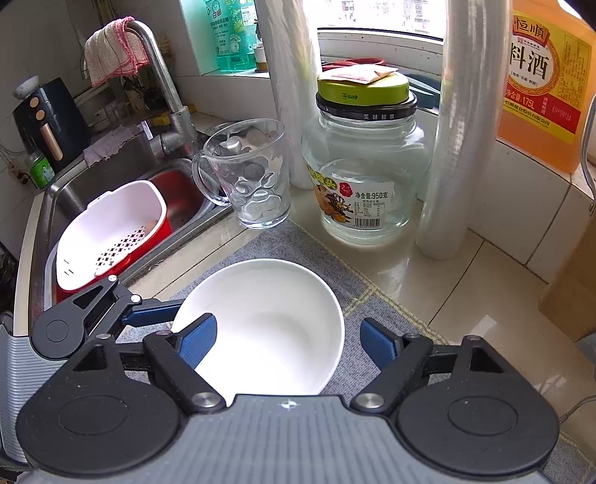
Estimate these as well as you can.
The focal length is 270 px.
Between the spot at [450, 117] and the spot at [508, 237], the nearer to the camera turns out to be the spot at [450, 117].
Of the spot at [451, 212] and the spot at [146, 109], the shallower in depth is the spot at [451, 212].
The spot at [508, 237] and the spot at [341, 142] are 0.194 m apart.
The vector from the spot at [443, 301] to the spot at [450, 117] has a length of 0.148 m.
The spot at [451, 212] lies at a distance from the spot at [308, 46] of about 0.199 m.
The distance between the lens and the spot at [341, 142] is 0.195 m.
